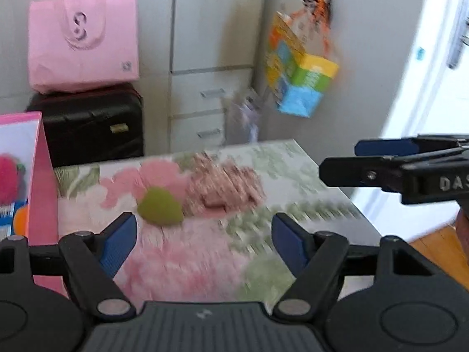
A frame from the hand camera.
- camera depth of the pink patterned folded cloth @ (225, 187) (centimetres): 34
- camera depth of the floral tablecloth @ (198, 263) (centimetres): 31
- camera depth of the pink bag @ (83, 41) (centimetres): 78
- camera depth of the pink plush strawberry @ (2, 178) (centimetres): 30
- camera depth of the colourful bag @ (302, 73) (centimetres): 76
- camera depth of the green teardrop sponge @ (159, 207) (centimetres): 34
